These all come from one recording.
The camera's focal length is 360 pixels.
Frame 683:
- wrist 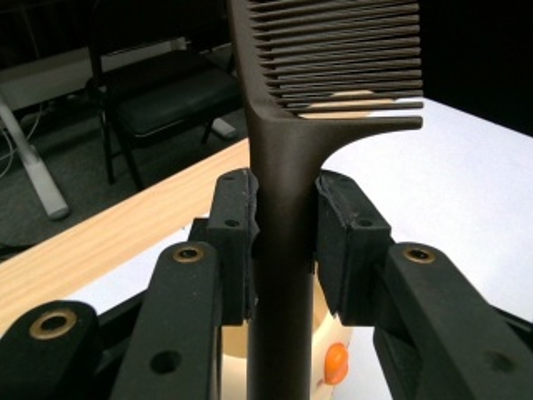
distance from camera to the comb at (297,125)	3.9 inches
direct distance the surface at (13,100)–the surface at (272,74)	62.1 inches
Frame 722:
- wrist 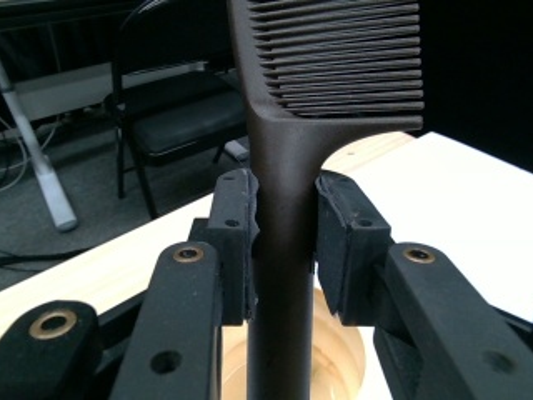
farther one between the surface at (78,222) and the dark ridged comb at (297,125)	the surface at (78,222)
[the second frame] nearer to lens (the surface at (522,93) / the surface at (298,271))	the surface at (298,271)
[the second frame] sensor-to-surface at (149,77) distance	50.4 inches
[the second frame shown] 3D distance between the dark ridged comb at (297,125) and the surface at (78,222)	54.8 inches
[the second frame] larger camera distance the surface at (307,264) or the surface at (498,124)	the surface at (498,124)
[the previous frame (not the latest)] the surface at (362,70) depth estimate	4.0 inches
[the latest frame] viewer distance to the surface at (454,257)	13.8 inches
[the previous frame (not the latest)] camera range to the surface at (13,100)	52.0 inches
